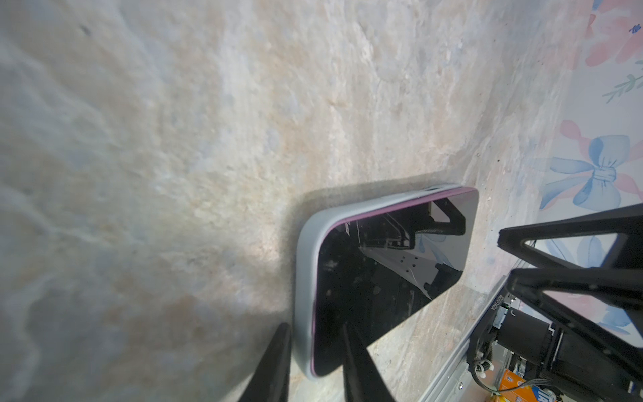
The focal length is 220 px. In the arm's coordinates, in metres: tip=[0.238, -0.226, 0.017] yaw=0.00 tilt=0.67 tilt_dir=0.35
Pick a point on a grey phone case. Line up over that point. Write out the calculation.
Grey phone case: at (304, 278)
Going straight down, the gripper lands at: (313, 336)
Gap right in the image ~ -0.004 m
Gap up in the image ~ 0.026 m
Image right, in the arm's axes = (cos(yaw), sin(yaw)) = (cos(0.00), sin(0.00)) = (1.000, 0.000)
Image up, in the arm's axes = (-sin(yaw), cos(yaw)) = (0.000, 1.000)
Move = gap right * image right + gap up * image up = -0.004 * (1.000, 0.000) + 0.026 * (0.000, 1.000) = (-0.004, 0.026) m
New position = tip + move = (0.238, -0.226) + (-0.004, 0.026) = (0.234, -0.200) m
Length of the move = sqrt((-0.004)**2 + 0.026**2) = 0.026 m
Lined up before moving (within 0.02 m)? 0.026 >= 0.02, so no
